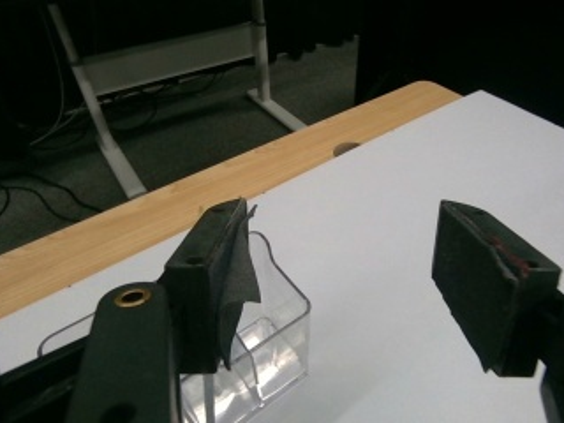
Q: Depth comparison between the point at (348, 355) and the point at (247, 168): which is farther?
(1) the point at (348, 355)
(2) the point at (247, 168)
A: (2) the point at (247, 168)
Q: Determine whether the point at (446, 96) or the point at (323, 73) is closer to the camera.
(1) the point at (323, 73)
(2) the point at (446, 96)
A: (2) the point at (446, 96)
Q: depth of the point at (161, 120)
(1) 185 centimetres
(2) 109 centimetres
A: (1) 185 centimetres
